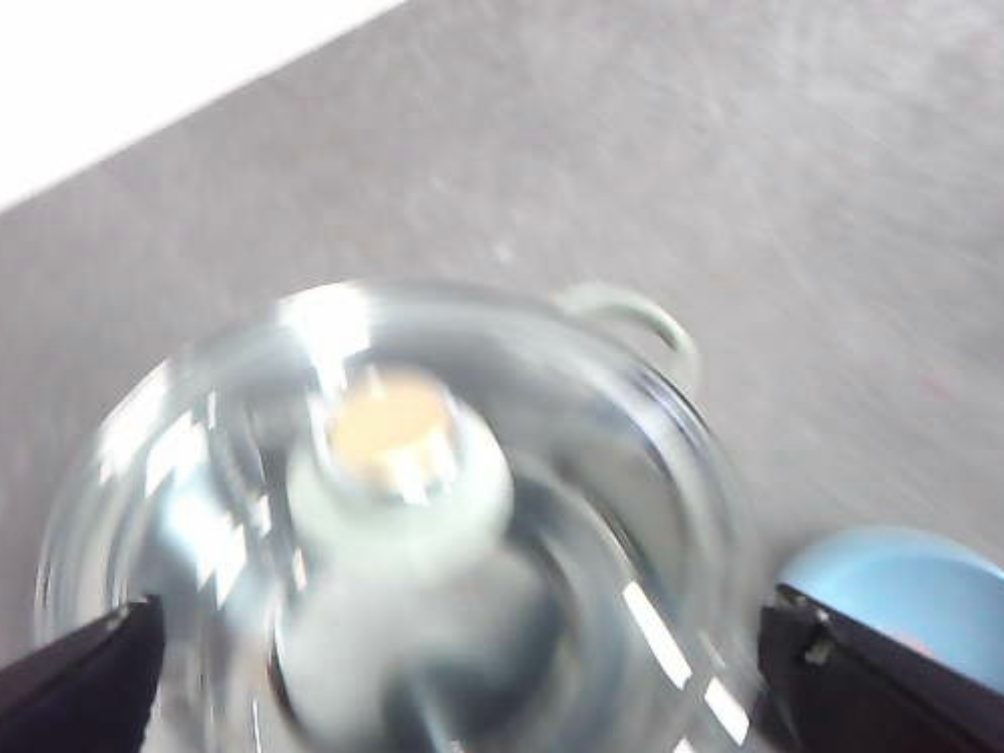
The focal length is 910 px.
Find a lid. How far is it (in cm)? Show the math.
Location: (422, 519)
Edge pixels: (39, 598), (733, 598)
Size in the image = 733 − 39 = 694 px
Real size ≈ 23.7 cm
Distance from the camera = focal length × real size ÷ size in the image = 910 × 23.7 ÷ 694 = 31.1 cm
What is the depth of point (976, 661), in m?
0.390
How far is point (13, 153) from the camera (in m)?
0.622
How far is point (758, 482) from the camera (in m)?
0.486
